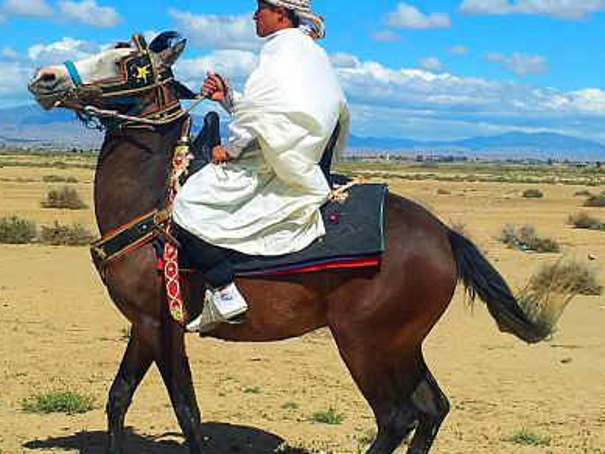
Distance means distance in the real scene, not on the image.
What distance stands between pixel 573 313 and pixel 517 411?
6.58 meters

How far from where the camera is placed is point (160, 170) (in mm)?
6925

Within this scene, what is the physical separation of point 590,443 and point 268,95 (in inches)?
188

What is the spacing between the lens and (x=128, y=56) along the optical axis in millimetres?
6864

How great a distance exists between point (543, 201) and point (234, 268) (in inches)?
1756

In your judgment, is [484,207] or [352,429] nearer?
[352,429]

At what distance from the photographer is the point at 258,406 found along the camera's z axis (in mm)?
9788

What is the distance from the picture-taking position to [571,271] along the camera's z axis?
1773 centimetres

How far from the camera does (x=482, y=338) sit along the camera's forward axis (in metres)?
14.1

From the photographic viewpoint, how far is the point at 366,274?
6.55m

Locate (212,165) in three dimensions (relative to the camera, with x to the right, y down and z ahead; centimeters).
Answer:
(-61, -42, 658)

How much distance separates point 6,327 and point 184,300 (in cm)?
727

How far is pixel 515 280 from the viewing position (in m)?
18.7

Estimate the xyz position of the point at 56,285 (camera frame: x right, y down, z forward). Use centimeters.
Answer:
(-421, 100, 1658)

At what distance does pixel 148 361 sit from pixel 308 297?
1348mm

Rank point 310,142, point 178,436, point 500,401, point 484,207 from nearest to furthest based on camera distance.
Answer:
point 310,142, point 178,436, point 500,401, point 484,207

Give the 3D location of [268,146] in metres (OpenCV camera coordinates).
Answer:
(-0.22, -0.52, 6.22)

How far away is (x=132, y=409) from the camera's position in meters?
9.59

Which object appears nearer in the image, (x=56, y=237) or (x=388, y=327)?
(x=388, y=327)

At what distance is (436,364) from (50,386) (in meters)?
4.72

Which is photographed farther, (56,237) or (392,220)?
(56,237)

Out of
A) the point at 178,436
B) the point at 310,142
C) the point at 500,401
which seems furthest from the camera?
the point at 500,401

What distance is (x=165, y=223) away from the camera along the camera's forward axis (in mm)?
6600
